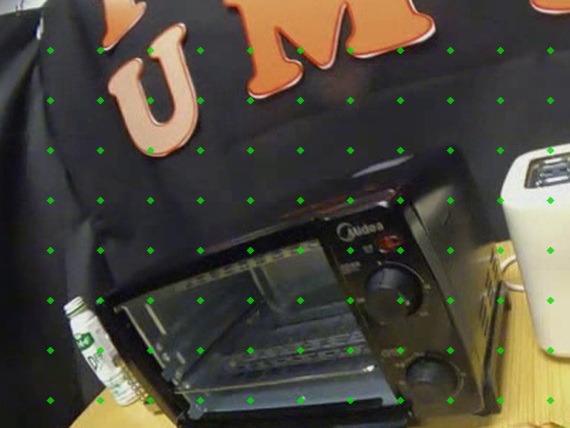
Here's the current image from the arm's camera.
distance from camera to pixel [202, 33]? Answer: About 0.884 metres.
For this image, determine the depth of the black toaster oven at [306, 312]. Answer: About 0.556 metres.
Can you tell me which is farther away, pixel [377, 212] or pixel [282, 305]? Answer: Pixel [282, 305].
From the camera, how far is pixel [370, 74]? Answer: About 0.724 metres.
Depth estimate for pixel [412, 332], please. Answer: About 0.272 metres.
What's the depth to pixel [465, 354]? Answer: About 0.261 metres.
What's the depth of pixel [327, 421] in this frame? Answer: About 0.339 metres.
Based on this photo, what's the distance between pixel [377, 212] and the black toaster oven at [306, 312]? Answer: About 0.328 metres.
